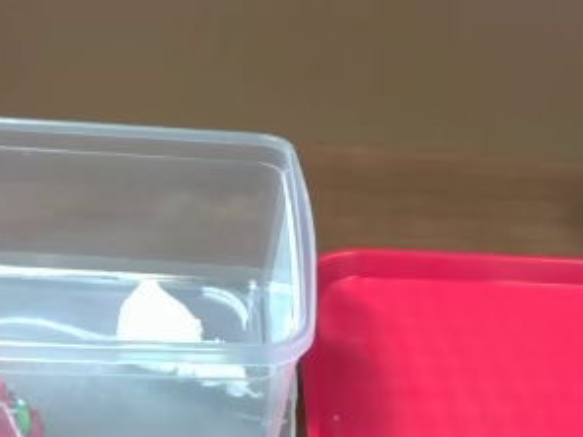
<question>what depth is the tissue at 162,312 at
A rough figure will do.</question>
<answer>33 centimeters</answer>
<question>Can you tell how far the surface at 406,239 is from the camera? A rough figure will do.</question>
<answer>49 centimeters</answer>
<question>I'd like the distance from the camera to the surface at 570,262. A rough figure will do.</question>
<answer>45 centimeters</answer>
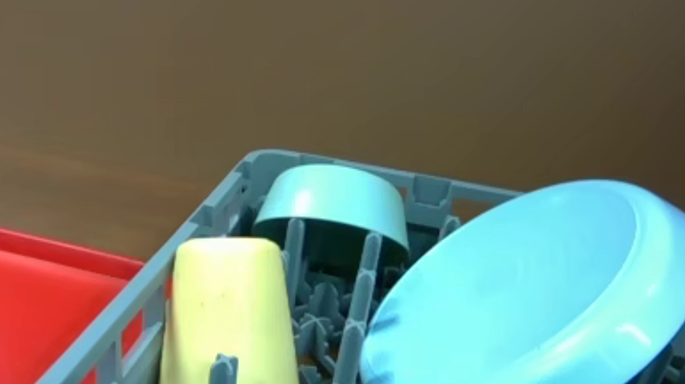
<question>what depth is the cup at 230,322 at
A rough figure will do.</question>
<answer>28 centimeters</answer>
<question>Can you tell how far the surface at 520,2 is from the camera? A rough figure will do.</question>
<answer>56 centimeters</answer>
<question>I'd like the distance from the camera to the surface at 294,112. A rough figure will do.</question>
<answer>62 centimeters</answer>
